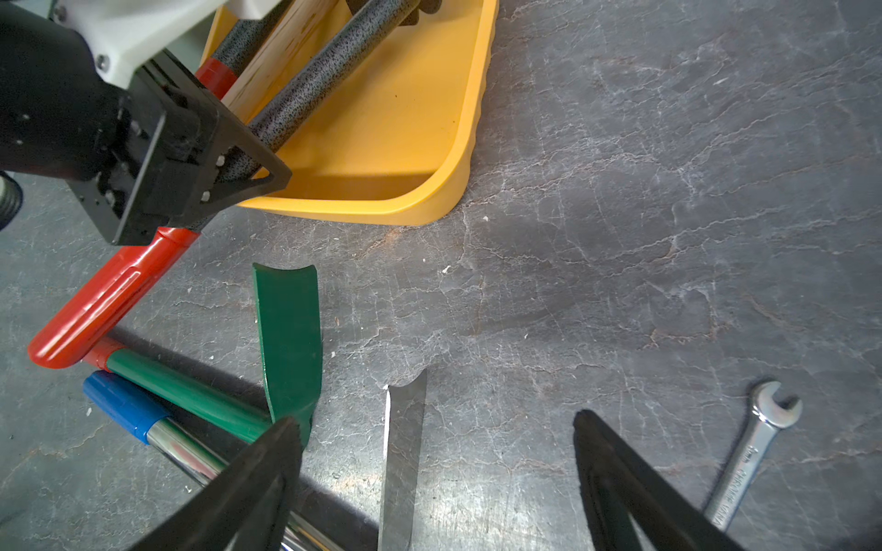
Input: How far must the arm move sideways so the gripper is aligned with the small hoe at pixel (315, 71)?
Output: Left 8.2 centimetres
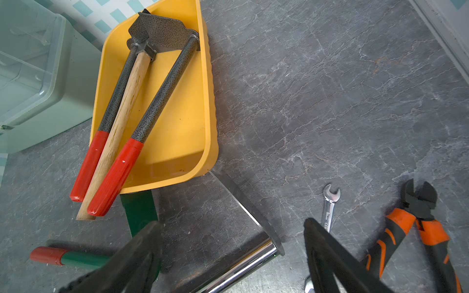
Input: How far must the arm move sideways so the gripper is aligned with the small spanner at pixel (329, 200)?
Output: Right 13.4 centimetres
